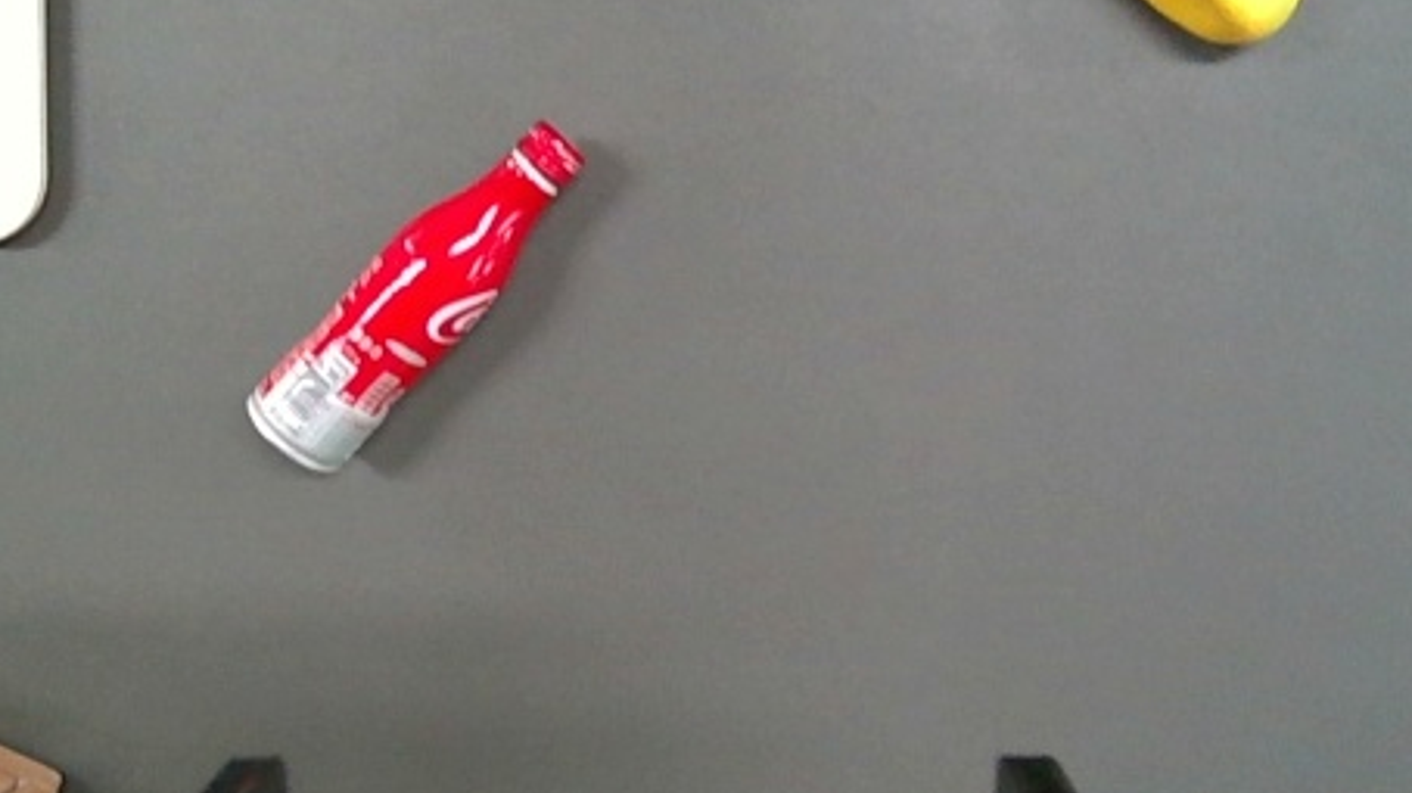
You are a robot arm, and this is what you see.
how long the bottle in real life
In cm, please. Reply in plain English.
Best guess, 18.9 cm.
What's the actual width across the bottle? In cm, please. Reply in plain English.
I'd say 5.2 cm.
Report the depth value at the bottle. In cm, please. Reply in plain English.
52.4 cm from the camera.
